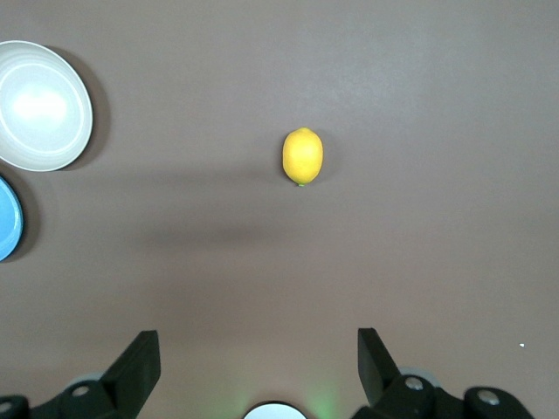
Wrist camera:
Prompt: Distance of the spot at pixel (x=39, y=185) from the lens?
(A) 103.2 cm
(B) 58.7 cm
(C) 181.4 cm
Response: (B)

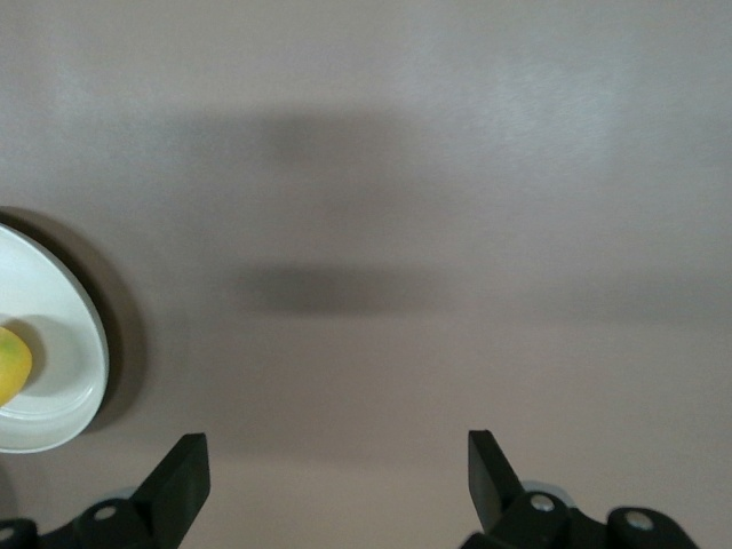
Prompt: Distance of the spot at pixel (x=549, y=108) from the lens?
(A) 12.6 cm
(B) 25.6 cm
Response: (B)

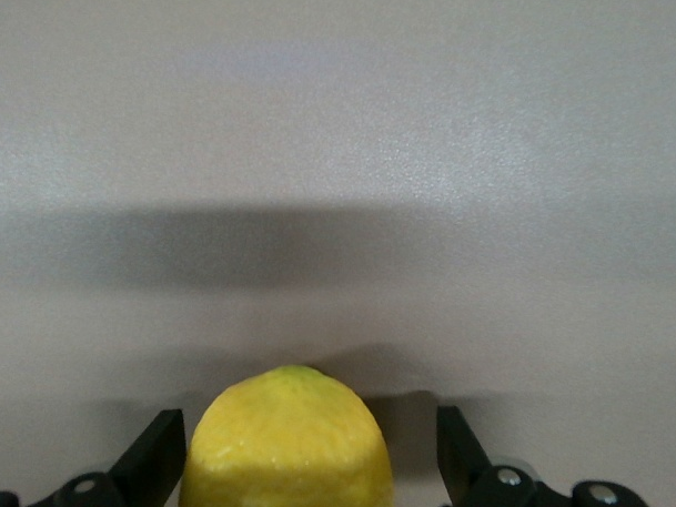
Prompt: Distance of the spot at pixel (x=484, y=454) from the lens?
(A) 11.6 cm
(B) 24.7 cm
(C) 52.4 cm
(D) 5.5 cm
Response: (A)

